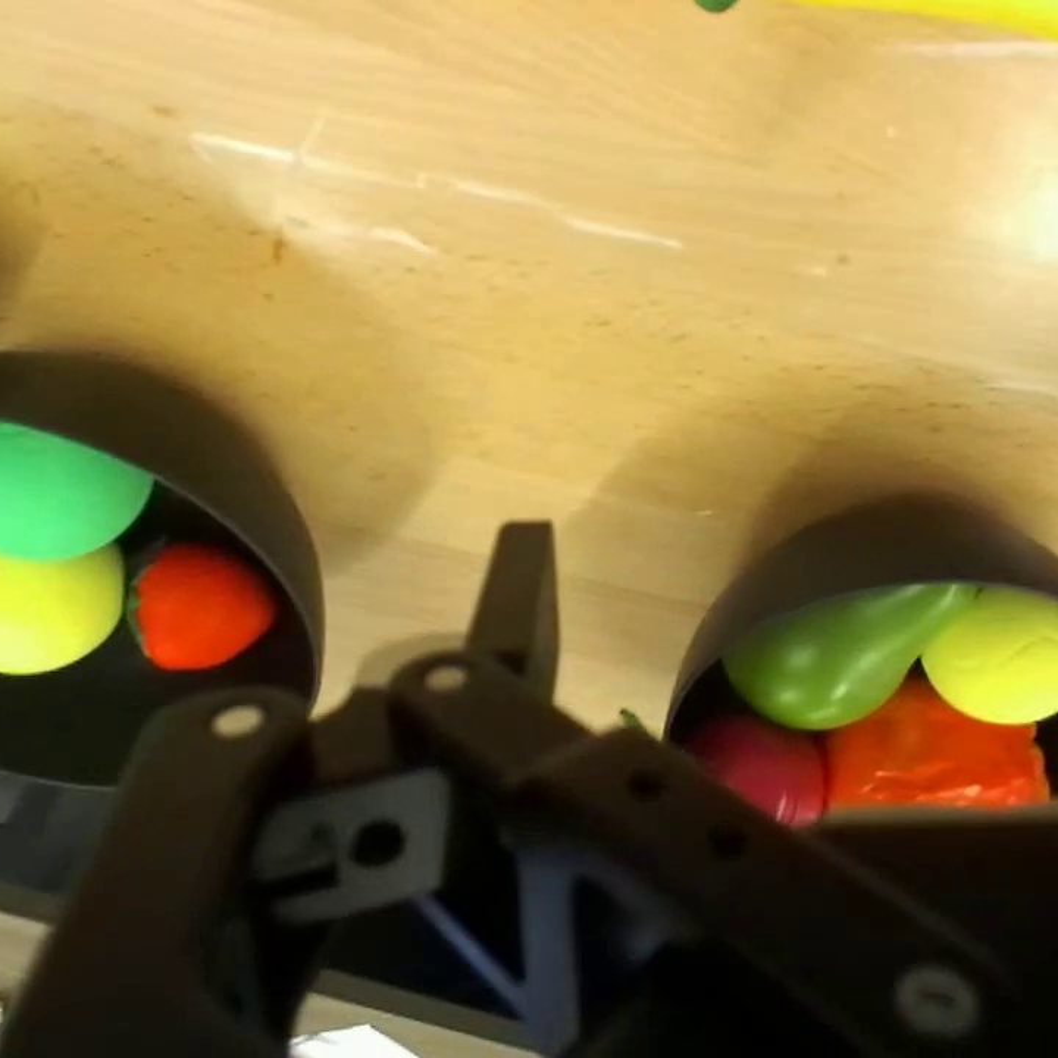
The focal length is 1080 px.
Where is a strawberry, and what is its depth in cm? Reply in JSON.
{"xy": [199, 604], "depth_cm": 35.9}
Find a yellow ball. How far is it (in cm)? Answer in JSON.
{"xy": [21, 604], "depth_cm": 33.2}
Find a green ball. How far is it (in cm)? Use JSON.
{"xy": [37, 484], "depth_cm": 30.3}
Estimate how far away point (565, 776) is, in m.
0.089
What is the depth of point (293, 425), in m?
0.356
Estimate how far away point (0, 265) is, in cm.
32.3
